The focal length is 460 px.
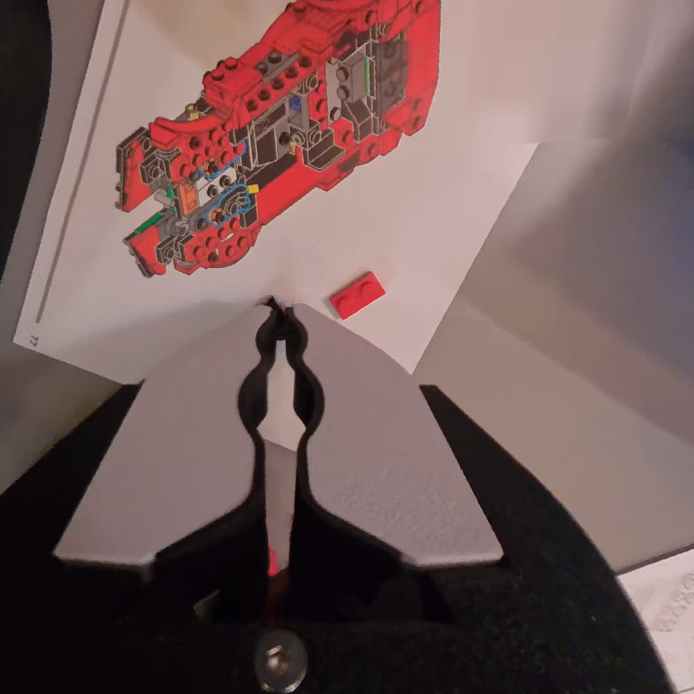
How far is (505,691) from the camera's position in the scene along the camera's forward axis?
1.98 inches

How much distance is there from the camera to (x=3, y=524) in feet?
0.203

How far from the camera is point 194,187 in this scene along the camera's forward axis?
0.134m

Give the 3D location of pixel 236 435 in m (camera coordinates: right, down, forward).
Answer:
(-0.020, 0.016, 0.081)

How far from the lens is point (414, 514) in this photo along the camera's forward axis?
0.235ft

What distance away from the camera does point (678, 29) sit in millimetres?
139

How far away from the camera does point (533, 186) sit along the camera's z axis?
5.81 inches

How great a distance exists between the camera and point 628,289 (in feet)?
0.532

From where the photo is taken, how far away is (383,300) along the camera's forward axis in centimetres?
15.3

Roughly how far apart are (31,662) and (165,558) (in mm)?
18

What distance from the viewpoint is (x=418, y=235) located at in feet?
0.484

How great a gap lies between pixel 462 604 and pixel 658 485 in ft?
0.530

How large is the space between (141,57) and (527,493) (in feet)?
0.463

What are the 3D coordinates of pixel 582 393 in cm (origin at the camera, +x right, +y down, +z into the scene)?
(7.9, 1.6, 17.2)

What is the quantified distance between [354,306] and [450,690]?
110mm

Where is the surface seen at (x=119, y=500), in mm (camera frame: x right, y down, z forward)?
(-35, 24, 68)
